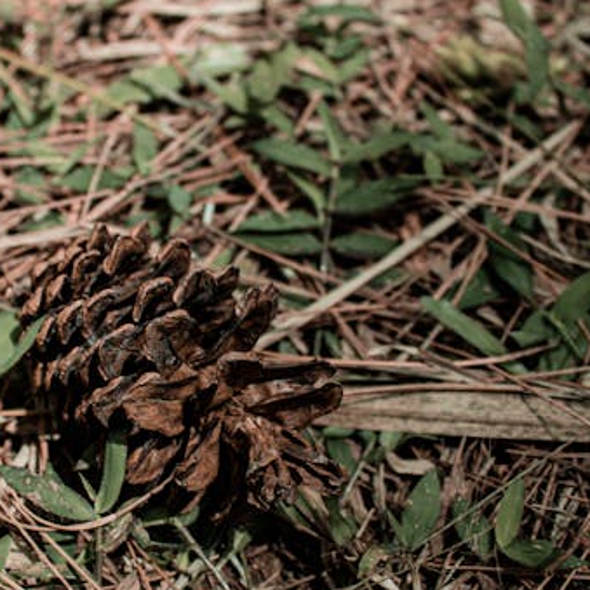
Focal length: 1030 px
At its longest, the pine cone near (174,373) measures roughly 8.0cm.
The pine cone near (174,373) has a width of 5.6cm.
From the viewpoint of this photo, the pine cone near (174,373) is 22.4cm away.
